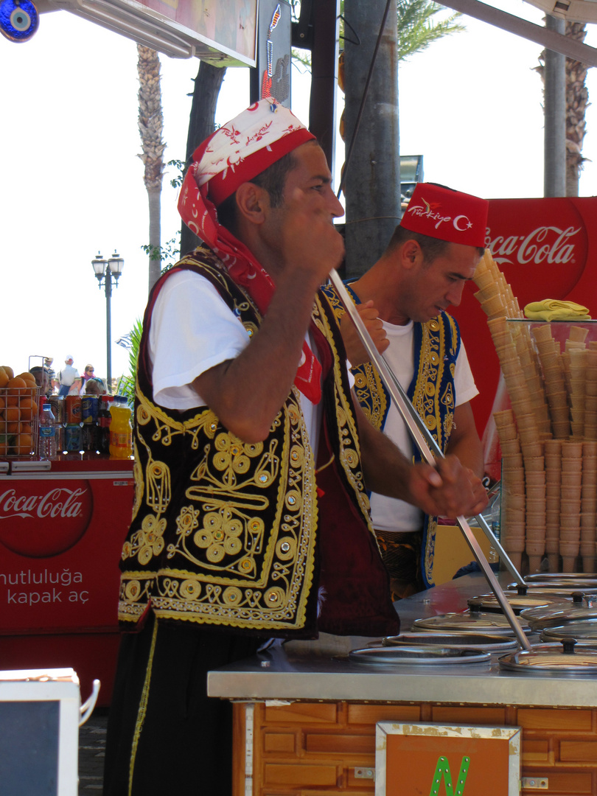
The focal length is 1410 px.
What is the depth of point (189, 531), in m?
2.357
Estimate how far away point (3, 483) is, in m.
4.716
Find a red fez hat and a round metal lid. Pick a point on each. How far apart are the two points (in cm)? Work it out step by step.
Red fez hat: at (447, 215), depth ≈ 338.4 cm
Round metal lid: at (417, 655), depth ≈ 226.4 cm
Offset across the image ≈ 86.7 cm
Depth offset = 338.4 − 226.4 = 112.0 cm
Distance = √(offset across the image² + depth offset²) = √(86.7² + 112.0²) = 141.6 cm
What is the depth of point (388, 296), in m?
3.488
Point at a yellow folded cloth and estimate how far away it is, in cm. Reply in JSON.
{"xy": [556, 310], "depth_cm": 361.6}
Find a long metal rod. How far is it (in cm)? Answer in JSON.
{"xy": [425, 454], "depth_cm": 249.5}
